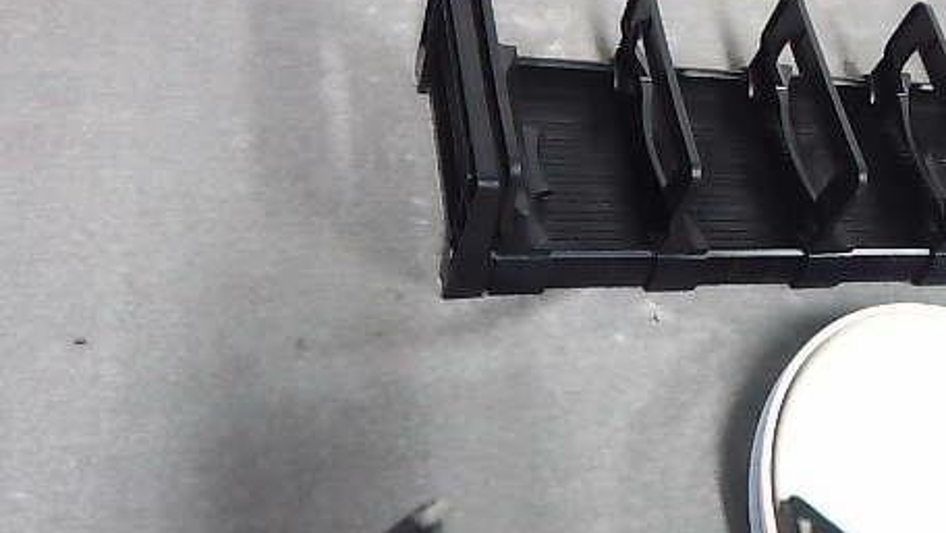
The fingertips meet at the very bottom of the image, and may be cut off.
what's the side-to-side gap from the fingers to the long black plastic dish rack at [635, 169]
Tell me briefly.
Roughly 0.9 cm to the right.
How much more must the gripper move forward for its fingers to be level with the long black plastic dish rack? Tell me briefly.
32.0 cm along the approach axis.
